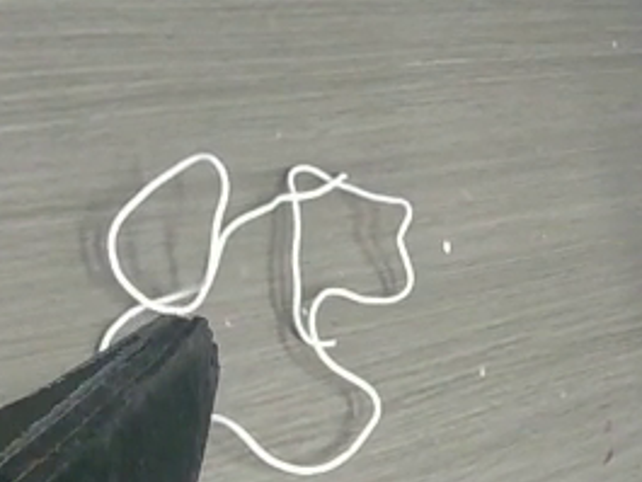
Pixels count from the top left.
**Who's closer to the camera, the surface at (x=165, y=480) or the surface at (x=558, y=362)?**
The surface at (x=165, y=480)

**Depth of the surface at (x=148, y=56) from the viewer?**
40.6 centimetres

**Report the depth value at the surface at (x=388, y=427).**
42.3 centimetres

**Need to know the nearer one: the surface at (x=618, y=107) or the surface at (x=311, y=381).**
The surface at (x=311, y=381)

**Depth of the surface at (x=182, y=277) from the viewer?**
39.6 centimetres

